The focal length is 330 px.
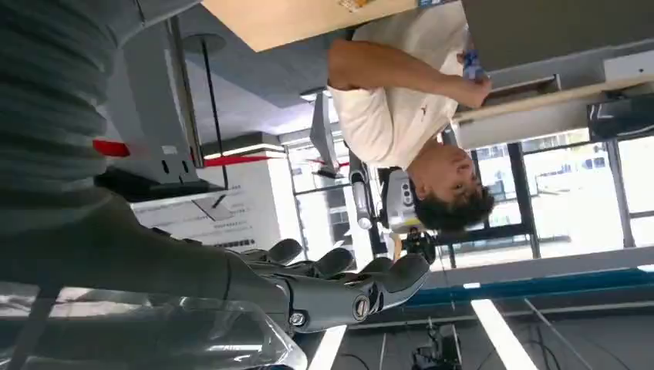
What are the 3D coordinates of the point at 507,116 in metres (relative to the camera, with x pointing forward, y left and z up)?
(2.755, -1.495, 0.591)

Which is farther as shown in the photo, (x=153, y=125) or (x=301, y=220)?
(x=301, y=220)

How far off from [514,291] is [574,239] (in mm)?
1451

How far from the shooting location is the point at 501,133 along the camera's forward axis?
109.55 inches

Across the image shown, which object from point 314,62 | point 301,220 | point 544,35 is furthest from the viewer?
point 301,220

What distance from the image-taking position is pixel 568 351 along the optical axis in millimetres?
3006

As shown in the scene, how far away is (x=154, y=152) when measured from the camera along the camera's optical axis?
1.101 meters

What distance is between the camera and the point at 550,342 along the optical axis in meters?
3.164

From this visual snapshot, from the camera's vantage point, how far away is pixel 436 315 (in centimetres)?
399.0

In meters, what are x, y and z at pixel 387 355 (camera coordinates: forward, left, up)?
(3.682, -0.663, -1.873)

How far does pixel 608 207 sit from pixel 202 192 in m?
4.950

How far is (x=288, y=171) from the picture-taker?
593.9 cm

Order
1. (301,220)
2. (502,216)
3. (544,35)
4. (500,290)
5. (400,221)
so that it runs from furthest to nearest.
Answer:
1. (301,220)
2. (502,216)
3. (500,290)
4. (400,221)
5. (544,35)

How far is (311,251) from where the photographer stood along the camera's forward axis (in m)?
5.910

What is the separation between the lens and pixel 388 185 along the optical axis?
1970 mm

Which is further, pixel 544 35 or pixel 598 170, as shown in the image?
pixel 598 170

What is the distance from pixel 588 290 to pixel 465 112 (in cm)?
242.9

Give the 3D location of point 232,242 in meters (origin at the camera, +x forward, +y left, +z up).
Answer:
(5.330, 1.520, -0.886)

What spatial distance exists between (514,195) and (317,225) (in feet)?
10.120

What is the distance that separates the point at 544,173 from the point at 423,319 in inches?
96.31

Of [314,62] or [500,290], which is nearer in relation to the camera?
[314,62]

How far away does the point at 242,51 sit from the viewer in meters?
2.401

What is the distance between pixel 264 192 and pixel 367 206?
3.360m
